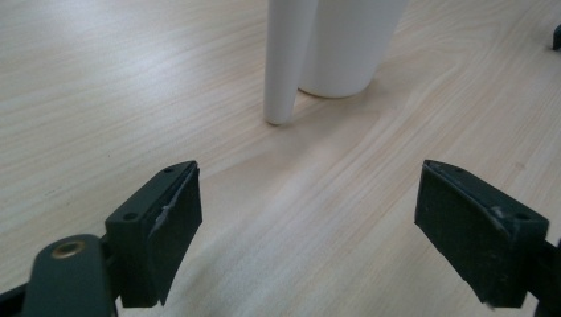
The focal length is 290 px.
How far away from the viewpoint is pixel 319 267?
131mm

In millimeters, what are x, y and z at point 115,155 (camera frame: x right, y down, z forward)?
(-88, -2, 152)

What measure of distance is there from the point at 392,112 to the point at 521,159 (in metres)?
0.089

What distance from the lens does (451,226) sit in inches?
3.08

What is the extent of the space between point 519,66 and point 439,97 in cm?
11.2

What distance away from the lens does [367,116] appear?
0.194m

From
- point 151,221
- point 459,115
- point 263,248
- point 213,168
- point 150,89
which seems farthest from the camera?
point 459,115

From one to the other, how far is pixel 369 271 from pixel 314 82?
11.7 cm

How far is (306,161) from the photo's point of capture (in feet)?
0.540

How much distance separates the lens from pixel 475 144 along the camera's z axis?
0.629 ft

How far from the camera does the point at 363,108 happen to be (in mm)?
198

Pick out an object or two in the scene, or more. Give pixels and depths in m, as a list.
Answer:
- mug (351, 45): 0.163 m

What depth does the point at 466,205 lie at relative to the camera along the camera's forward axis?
73mm

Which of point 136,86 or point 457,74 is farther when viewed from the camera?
point 457,74

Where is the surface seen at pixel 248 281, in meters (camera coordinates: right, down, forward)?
(-0.014, 0.053, 0.123)

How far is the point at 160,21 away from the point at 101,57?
0.200ft

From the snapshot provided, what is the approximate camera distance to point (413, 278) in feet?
0.436

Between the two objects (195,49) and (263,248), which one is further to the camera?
(195,49)
